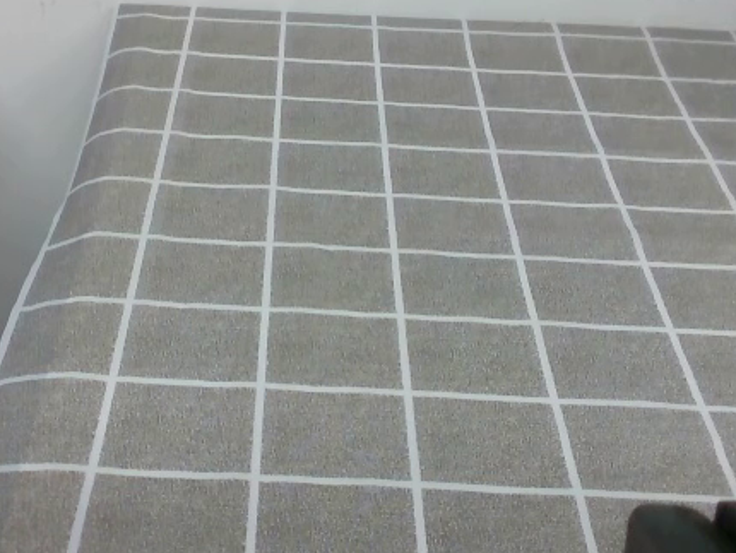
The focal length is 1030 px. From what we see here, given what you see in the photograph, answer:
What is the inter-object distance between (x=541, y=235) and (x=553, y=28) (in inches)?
7.69

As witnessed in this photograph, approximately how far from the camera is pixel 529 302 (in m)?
0.386

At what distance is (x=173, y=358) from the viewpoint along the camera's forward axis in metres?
0.339

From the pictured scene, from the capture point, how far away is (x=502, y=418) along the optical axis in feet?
1.101

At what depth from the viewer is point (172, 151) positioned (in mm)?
441

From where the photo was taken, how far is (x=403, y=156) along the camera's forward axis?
0.457 metres

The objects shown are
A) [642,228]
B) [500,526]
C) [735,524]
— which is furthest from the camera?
[642,228]

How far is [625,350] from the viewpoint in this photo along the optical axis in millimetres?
369

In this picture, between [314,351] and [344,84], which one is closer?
[314,351]

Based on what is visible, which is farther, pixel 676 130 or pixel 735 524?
pixel 676 130

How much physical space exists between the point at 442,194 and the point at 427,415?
132mm

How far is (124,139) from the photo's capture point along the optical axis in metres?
0.445

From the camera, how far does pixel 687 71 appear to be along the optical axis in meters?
0.548

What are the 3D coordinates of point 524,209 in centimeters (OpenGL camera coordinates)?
(6.4, 2.7, -43.4)

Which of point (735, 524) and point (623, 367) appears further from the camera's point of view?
point (623, 367)

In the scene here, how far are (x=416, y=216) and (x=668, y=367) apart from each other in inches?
4.55

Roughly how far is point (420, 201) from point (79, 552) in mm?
214

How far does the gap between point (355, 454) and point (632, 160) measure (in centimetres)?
22.5

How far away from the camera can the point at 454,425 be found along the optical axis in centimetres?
33.0

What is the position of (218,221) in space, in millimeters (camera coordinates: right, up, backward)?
(-59, 22, -404)

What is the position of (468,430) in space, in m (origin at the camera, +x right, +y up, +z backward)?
(0.032, -0.049, -0.330)

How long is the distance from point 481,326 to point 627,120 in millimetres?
178

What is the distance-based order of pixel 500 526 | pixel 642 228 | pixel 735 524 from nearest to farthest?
1. pixel 735 524
2. pixel 500 526
3. pixel 642 228
